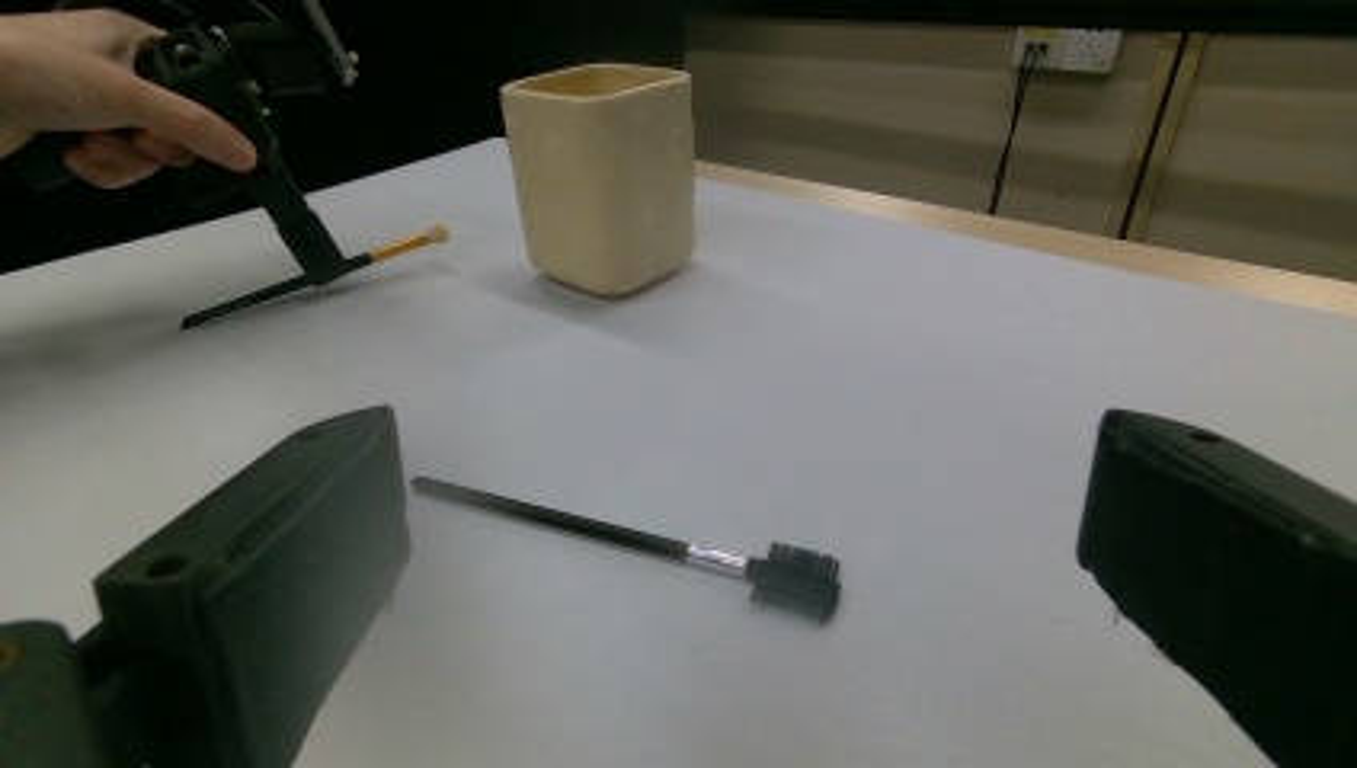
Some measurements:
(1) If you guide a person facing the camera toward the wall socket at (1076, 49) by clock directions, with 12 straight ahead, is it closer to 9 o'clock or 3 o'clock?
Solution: 9 o'clock
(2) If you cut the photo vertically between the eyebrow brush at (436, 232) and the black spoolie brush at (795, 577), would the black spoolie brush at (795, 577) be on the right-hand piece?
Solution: yes
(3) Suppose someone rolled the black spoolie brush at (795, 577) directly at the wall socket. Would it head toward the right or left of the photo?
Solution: right
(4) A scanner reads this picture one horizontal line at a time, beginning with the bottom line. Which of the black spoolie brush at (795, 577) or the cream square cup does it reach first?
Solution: the black spoolie brush
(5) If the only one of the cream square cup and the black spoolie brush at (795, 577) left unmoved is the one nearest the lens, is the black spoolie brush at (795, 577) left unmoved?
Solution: yes
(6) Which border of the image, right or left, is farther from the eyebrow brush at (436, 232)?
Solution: right
